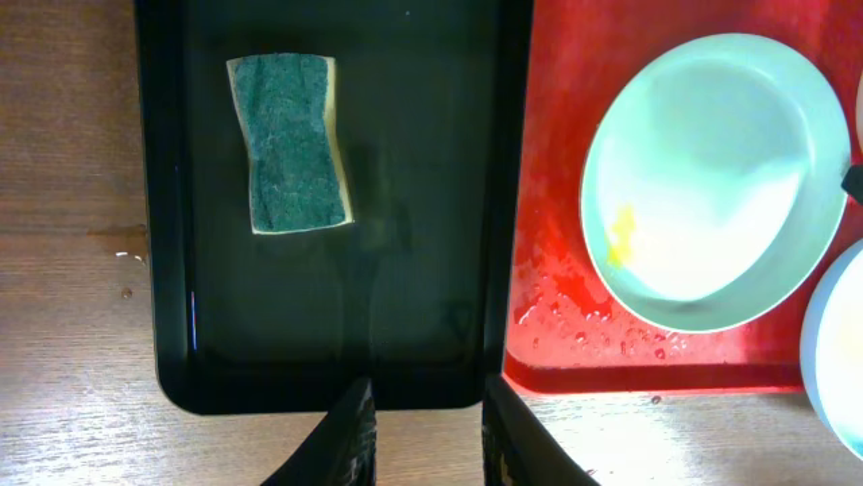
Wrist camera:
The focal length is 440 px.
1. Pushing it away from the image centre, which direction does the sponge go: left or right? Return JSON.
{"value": "left"}
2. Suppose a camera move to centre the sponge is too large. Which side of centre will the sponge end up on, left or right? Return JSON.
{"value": "right"}
